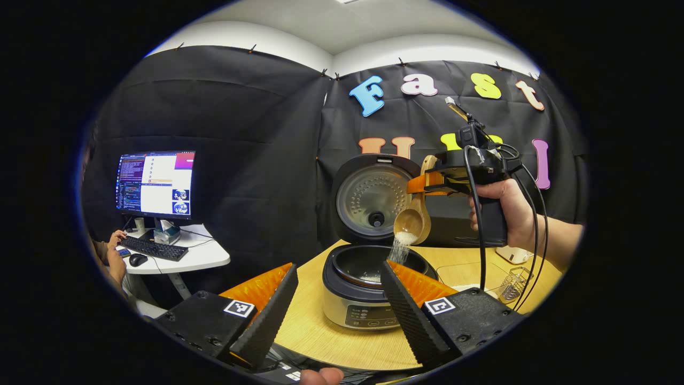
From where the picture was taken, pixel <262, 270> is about 85.2 centimetres away.
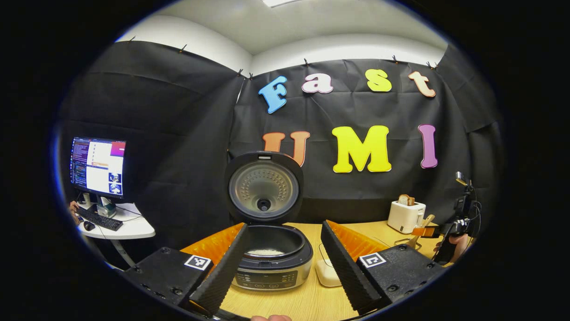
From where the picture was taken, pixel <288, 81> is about 104.4 centimetres away.
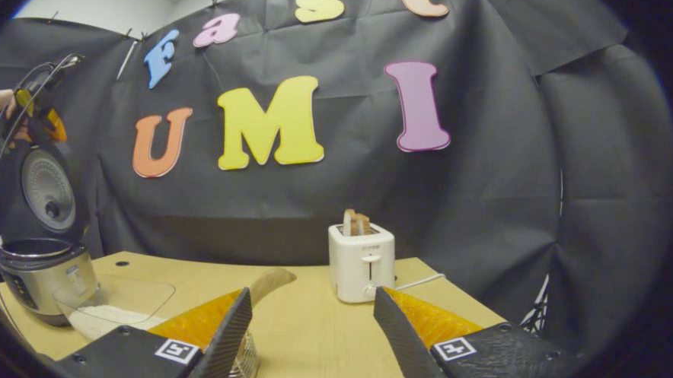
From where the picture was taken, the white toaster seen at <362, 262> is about 45.0 centimetres away.
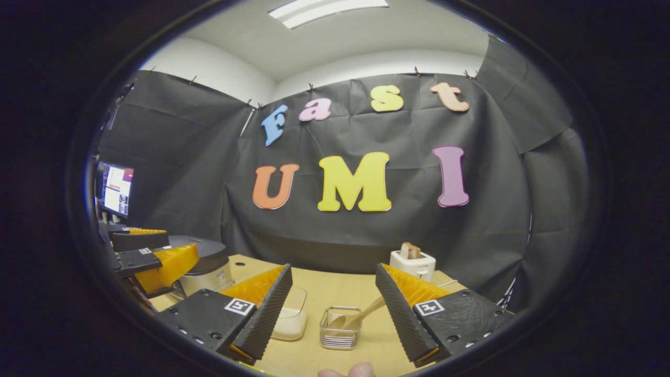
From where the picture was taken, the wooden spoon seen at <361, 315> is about 21.3 centimetres away.
